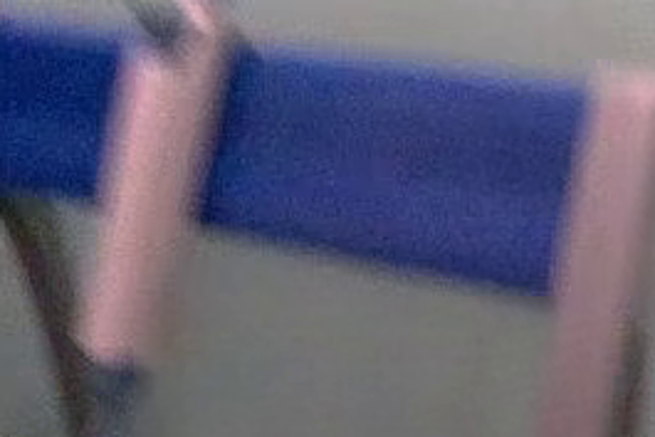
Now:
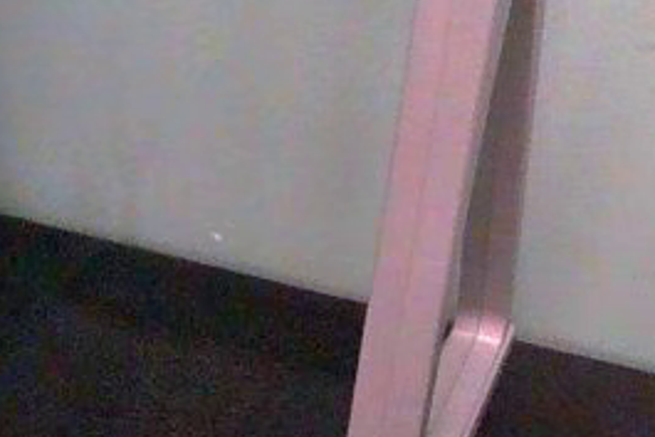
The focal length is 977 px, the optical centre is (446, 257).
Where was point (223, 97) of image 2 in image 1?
[365, 414]
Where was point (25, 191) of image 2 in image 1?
out of view
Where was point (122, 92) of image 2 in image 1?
[278, 405]
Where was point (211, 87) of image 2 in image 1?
[355, 405]
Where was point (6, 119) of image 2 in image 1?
[176, 422]
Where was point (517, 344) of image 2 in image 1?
out of view
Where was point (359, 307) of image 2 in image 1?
out of view
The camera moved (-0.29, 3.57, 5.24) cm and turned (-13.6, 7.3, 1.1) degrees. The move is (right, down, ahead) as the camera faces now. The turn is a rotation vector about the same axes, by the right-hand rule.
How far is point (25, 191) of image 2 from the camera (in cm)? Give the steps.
Match in image 1: out of view, so can't triangulate
Depth: about 48.4 cm
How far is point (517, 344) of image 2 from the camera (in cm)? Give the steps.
Match in image 1: out of view, so can't triangulate
Depth: about 43.4 cm
